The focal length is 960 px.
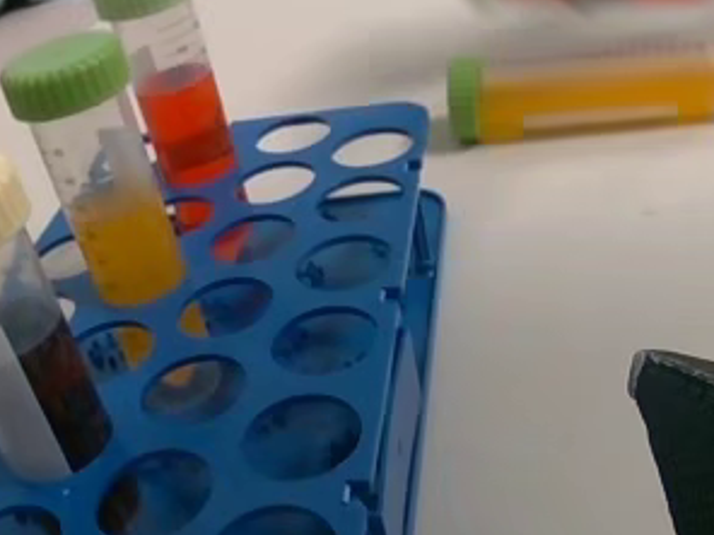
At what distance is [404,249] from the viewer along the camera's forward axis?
0.267 metres

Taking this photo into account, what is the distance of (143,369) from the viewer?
243 mm

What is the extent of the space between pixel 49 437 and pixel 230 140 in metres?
0.159

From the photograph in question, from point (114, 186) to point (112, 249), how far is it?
1.9 centimetres

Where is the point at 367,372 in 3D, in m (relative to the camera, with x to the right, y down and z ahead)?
(0.002, 0.024, 0.225)

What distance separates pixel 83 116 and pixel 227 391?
80mm

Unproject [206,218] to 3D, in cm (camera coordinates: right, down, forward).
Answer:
(-5.1, -1.7, 31.8)

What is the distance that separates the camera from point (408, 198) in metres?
0.290

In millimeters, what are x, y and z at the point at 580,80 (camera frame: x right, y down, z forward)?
(87, -75, 401)

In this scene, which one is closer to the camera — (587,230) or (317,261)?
(317,261)

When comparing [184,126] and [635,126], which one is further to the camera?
[635,126]

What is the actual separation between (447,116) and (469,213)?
82 millimetres

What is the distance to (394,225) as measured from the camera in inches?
11.00

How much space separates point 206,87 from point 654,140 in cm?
17.6

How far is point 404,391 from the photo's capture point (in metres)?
0.245

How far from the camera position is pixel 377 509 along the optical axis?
20.1 centimetres

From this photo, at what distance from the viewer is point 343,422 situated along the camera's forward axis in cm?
21.8

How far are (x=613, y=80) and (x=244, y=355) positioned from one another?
0.738ft

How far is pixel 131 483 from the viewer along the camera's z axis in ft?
0.698

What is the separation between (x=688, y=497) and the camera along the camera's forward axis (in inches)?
3.81
